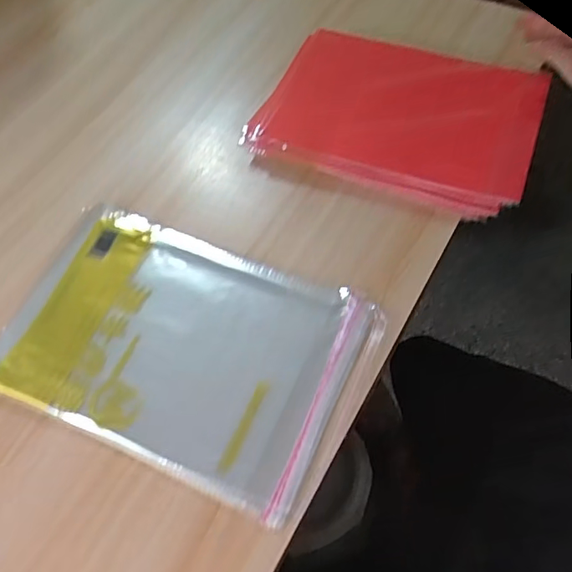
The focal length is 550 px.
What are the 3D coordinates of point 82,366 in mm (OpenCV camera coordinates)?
(-200, 79, 543)

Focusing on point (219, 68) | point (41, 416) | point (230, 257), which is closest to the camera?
point (41, 416)

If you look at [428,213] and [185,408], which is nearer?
[185,408]

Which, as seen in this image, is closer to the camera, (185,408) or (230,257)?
(185,408)

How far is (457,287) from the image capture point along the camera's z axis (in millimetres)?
1413

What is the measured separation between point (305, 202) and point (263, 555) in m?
0.369

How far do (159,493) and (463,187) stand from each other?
436 mm

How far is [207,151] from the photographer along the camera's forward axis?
0.685m

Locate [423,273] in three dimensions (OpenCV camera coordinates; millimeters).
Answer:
(143, -13, 572)

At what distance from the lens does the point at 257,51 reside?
75.4 cm

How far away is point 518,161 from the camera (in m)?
0.607

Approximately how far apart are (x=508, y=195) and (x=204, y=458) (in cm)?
40.5

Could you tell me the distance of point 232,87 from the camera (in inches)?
29.95

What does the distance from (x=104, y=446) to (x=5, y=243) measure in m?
0.282

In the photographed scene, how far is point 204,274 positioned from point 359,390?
20.4 centimetres

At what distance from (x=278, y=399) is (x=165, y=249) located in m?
0.213

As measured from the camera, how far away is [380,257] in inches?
23.25

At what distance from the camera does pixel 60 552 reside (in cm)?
45.8

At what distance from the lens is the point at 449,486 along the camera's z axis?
0.673m

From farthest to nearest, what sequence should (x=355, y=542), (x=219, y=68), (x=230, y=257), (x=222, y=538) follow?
(x=219, y=68) → (x=355, y=542) → (x=230, y=257) → (x=222, y=538)

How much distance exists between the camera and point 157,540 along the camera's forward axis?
1.519ft

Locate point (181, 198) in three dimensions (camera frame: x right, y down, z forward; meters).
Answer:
(-0.120, -0.100, 0.633)

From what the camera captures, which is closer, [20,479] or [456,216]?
[20,479]
